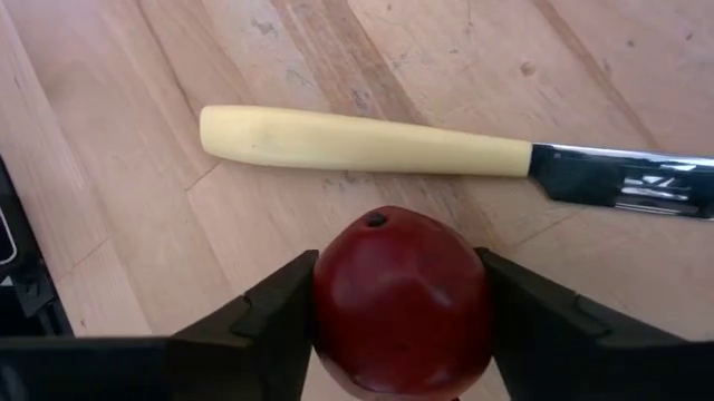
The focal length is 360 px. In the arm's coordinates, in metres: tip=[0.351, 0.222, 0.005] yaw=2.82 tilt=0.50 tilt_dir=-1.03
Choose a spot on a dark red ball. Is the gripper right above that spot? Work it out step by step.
Dark red ball: pixel (403, 295)
Where the gripper would land: (393, 263)
Gap right in the image: about 0.012 m
Gap up in the image: about 0.001 m
Image right, in the arm's axes = (cos(yaw), sin(yaw)) = (cos(2.82), sin(2.82)) = (-0.949, 0.316)
Image up, in the arm's axes = (-sin(yaw), cos(yaw)) = (-0.316, -0.949)
Move = gap right * image right + gap up * image up = 0.012 * (-0.949, 0.316) + 0.001 * (-0.316, -0.949) = (-0.012, 0.003) m
Goal = tip + move = (0.351, 0.222) + (-0.012, 0.003) = (0.339, 0.225) m
Length of the move = sqrt((-0.012)^2 + 0.003^2) = 0.012 m
Lined up (within 0.02 m)? 0.012 < 0.02, so yes
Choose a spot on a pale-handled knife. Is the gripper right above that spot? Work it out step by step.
Pale-handled knife: pixel (357, 140)
Where the gripper would land: (393, 263)
Gap right in the image: about -0.010 m
Gap up in the image: about 0.037 m
Image right, in the arm's axes = (cos(yaw), sin(yaw)) = (cos(2.82), sin(2.82)) = (-0.949, 0.316)
Image up, in the arm's axes = (-sin(yaw), cos(yaw)) = (-0.316, -0.949)
Move = gap right * image right + gap up * image up = -0.010 * (-0.949, 0.316) + 0.037 * (-0.316, -0.949) = (-0.002, -0.038) m
Goal = tip + move = (0.351, 0.222) + (-0.002, -0.038) = (0.349, 0.184) m
Length of the move = sqrt((-0.002)^2 + (-0.038)^2) = 0.038 m
Lined up (within 0.02 m)? 0.038 >= 0.02, so no
